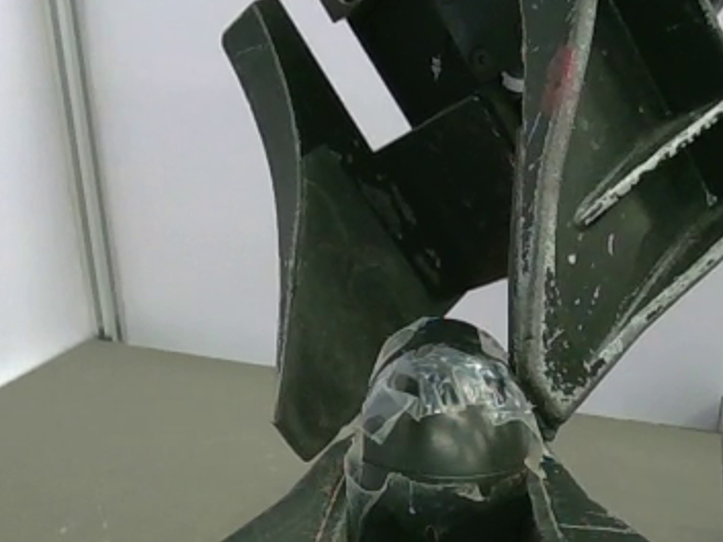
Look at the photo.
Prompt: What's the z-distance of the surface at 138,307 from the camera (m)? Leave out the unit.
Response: 1.008

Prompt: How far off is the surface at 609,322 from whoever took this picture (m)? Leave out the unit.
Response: 0.142

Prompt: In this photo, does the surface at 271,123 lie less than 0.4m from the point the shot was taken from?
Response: Yes

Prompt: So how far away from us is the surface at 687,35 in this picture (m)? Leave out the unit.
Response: 0.160

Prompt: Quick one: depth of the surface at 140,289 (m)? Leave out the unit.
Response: 0.999

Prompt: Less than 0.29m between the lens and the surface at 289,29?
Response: Yes

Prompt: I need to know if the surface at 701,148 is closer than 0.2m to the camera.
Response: Yes

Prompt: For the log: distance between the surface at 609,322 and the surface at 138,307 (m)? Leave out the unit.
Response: 0.923

